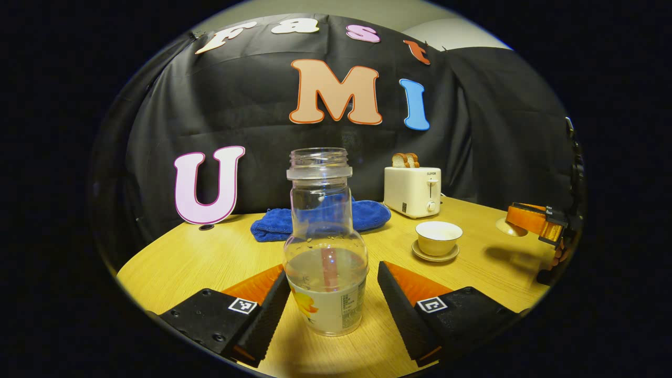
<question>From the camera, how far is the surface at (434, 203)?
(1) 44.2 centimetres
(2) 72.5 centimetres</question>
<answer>(1) 44.2 centimetres</answer>
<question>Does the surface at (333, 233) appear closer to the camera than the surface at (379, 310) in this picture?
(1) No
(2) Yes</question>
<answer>(2) Yes</answer>
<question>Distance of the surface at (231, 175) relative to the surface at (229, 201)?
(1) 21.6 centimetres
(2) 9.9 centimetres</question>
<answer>(2) 9.9 centimetres</answer>
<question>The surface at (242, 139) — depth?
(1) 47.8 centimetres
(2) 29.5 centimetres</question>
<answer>(1) 47.8 centimetres</answer>
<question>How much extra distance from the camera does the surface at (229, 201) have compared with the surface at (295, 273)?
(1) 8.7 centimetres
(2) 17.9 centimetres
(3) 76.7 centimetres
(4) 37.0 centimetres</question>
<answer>(4) 37.0 centimetres</answer>
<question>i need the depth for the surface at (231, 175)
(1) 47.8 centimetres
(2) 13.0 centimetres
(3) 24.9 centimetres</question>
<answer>(1) 47.8 centimetres</answer>
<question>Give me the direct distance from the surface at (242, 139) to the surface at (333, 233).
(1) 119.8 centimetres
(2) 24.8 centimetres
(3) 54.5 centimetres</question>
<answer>(3) 54.5 centimetres</answer>
